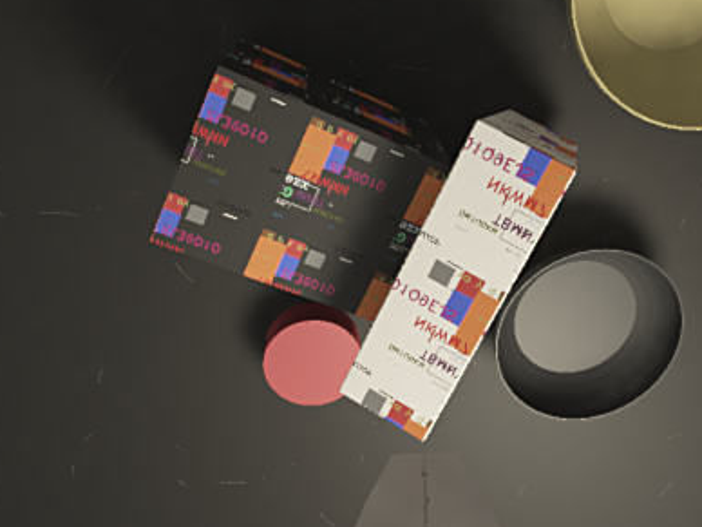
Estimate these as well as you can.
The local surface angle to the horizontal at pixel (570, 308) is 0 degrees.
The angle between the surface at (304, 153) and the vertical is 90 degrees.
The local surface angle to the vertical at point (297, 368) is 90 degrees.
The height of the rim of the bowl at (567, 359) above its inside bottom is 2.5cm.
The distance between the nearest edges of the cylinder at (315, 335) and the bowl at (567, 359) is 7.9cm.
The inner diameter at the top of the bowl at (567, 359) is 11.5cm.
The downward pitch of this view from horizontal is 65 degrees.
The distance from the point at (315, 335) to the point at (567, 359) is 16.5cm.
